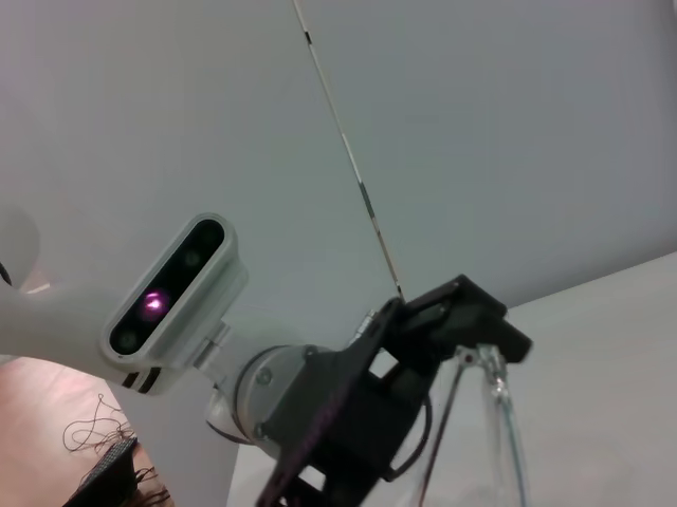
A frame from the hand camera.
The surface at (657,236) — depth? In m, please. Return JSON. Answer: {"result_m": 0.75}
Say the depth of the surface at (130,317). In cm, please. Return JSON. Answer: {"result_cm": 37}
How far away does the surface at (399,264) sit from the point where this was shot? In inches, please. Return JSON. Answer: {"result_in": 29}
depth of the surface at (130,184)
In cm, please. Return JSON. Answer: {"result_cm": 70}
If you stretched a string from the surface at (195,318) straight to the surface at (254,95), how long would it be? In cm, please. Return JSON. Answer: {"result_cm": 35}
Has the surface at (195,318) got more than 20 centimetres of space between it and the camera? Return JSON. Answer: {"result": true}
